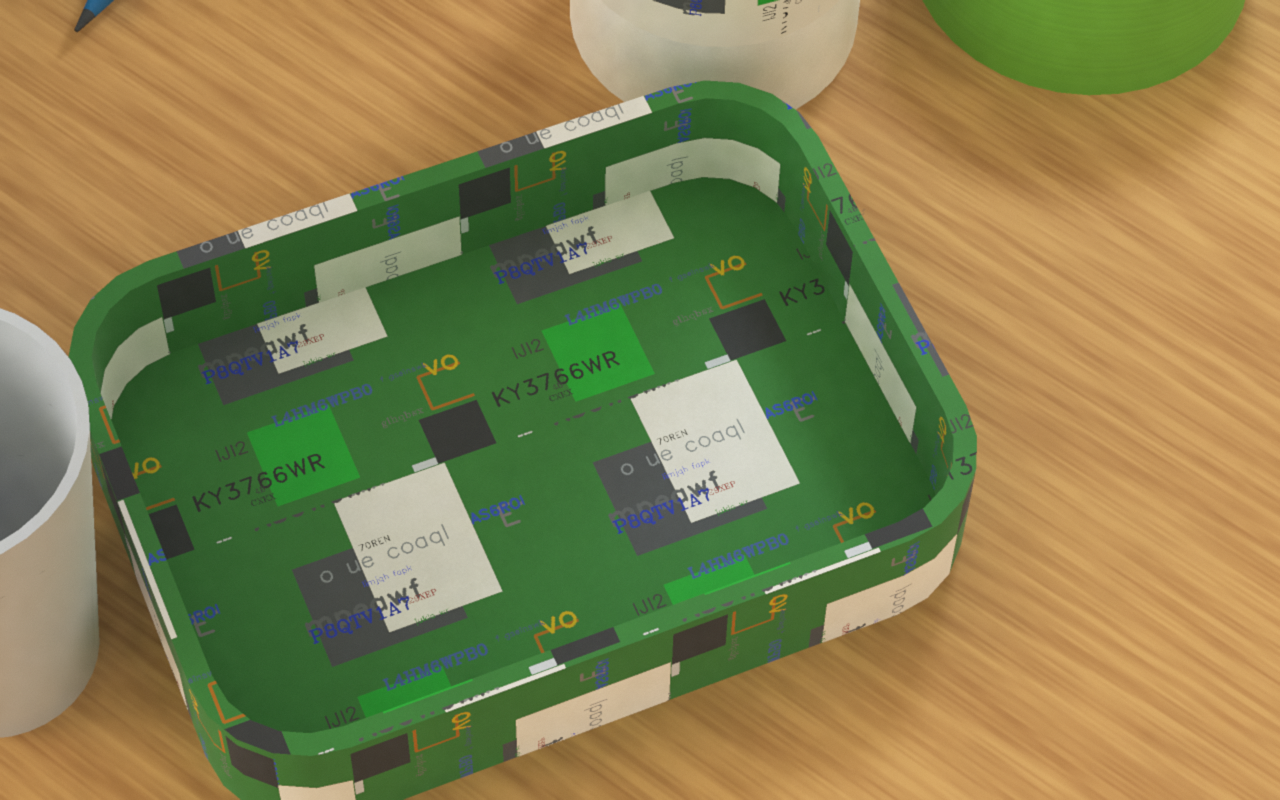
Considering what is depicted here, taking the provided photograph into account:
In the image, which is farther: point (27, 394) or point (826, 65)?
point (826, 65)

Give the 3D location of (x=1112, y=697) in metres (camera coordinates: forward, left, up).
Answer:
(0.900, -0.128, -0.080)

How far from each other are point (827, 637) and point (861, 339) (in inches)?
3.66

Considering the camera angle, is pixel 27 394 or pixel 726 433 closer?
pixel 27 394

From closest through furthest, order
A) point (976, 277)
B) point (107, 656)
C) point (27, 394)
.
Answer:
1. point (27, 394)
2. point (107, 656)
3. point (976, 277)

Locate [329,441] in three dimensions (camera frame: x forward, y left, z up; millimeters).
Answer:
(935, 87, -12)

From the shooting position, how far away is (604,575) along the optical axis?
91.4cm

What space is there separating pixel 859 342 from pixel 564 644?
12.7 cm

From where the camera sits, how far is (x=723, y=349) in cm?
95.2

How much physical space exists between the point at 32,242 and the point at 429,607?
170mm

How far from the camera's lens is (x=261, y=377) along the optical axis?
0.945 m

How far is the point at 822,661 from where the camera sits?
0.904 metres

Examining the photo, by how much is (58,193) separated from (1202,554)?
1.141ft

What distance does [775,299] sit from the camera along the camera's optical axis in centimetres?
96.1

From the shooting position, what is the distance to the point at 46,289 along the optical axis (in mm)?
963

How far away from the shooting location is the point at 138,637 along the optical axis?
0.905 metres

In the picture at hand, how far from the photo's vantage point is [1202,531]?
92.7 centimetres
